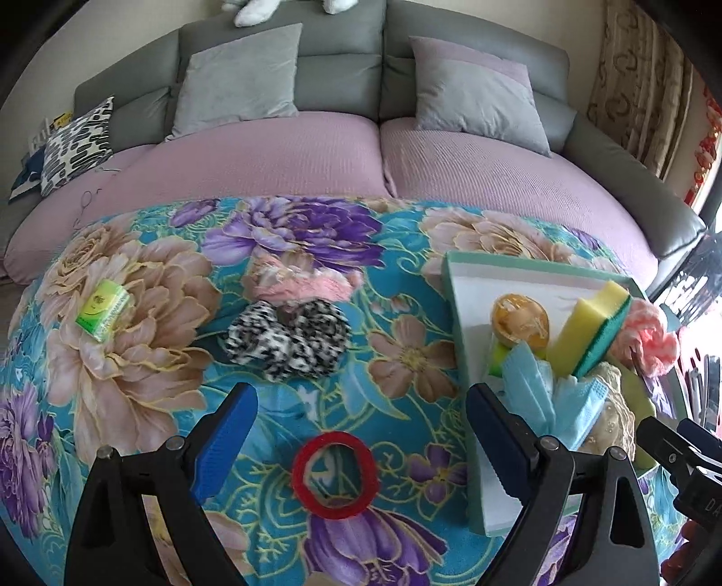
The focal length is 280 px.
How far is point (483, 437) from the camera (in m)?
0.093
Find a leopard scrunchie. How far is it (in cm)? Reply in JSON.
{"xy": [289, 338], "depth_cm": 17.6}
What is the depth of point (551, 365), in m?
0.165
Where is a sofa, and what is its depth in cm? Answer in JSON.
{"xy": [316, 149], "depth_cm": 44.8}
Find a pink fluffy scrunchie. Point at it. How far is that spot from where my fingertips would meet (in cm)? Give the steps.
Where the fingertips would meet: at (359, 382), depth ≈ 13.1 cm
Pink fluffy scrunchie: at (306, 281), depth ≈ 19.0 cm
Ahead = object depth - fingertip depth = 19.0 - 13.1 = 5.9 cm
Right of the fingertips ≈ -3.7 cm
Down from the fingertips ≈ -5.5 cm
Distance = √(ahead² + right² + down²) = √(5.9² + (-3.7)² + (-5.5)²) = 8.9 cm
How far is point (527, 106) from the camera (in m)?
0.529
